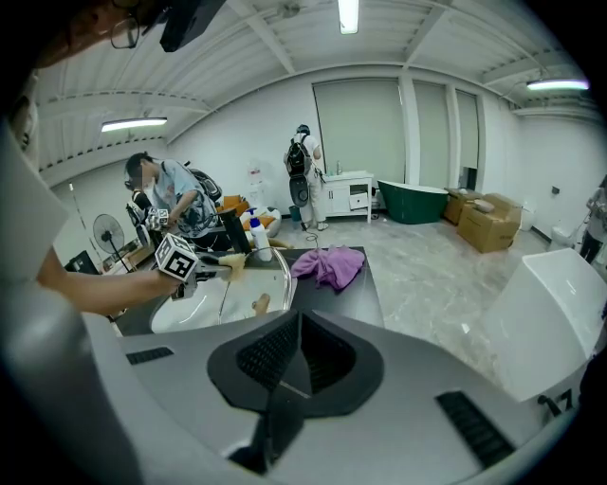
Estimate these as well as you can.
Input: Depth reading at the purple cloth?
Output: 33 cm
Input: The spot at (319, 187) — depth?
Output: 198 cm
